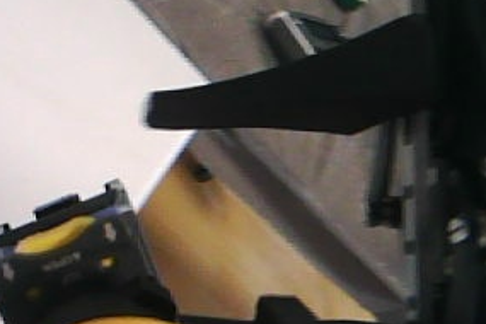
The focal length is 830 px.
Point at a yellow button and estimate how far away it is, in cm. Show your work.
Position in the image: (53, 239)
Edge pixels: (19, 252), (93, 222)
Span in the image = √((93 - 19)² + (252 - 222)²) = 80 px
True span ≈ 1.3 cm
Depth = focal length · true span / span in the image = 830 · 1.3 / 80 = 13.5 cm
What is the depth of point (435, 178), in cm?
22.1
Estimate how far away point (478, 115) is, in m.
0.210
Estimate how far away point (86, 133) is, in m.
0.831
